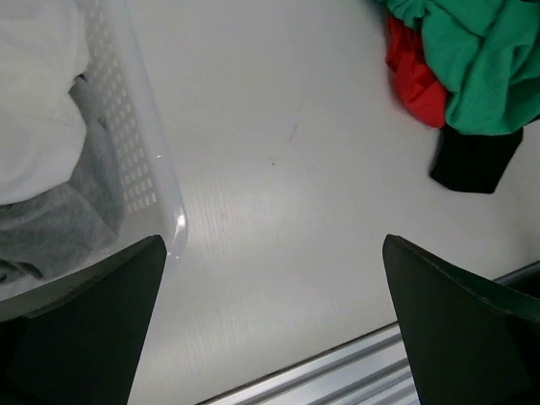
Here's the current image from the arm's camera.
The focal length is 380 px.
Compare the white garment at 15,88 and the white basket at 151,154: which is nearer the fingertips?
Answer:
white basket
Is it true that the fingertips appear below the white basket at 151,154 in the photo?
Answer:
yes
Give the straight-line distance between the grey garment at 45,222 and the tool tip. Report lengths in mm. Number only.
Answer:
176
